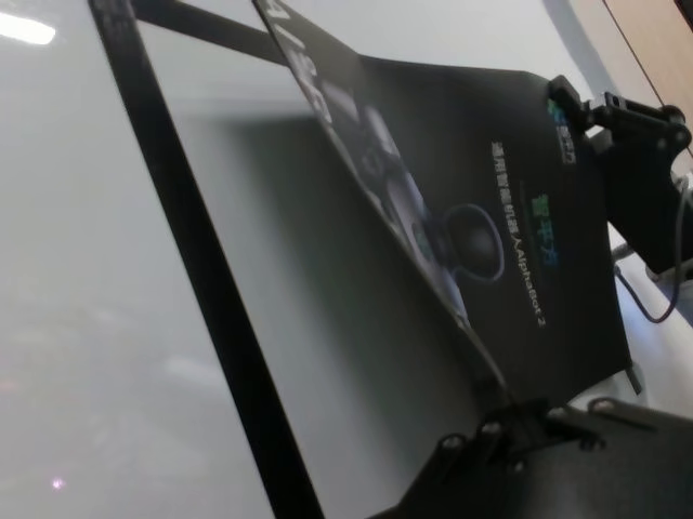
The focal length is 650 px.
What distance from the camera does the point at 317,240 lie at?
8.52 inches

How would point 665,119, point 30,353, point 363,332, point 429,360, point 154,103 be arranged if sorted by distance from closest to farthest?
point 30,353
point 154,103
point 363,332
point 429,360
point 665,119

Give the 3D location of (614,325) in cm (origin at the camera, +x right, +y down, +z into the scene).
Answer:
(13.6, 2.8, 34.3)

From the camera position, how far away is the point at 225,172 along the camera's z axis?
0.646ft

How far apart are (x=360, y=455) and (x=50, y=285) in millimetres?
95

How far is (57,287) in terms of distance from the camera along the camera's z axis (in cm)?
13.9

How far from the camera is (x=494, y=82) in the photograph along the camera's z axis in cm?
29.0

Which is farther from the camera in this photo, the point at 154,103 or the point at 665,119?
the point at 665,119

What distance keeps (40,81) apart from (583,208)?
0.26 m

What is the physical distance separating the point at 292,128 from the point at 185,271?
3.48 inches

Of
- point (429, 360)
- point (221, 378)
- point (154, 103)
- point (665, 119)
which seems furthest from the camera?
point (665, 119)

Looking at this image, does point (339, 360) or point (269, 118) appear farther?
point (269, 118)

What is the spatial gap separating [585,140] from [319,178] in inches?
7.41

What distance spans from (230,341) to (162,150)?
0.06m

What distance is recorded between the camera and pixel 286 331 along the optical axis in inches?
7.31

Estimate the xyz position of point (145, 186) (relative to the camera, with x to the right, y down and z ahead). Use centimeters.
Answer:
(-5.4, -2.2, 17.0)

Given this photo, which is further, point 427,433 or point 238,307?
point 427,433

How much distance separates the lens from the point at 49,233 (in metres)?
0.14

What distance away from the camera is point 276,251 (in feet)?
0.65

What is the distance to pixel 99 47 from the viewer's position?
18.1 centimetres

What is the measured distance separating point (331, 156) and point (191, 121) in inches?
2.57

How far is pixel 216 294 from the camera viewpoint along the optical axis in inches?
6.75

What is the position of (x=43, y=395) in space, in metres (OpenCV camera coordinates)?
(-0.060, 0.024, 0.127)
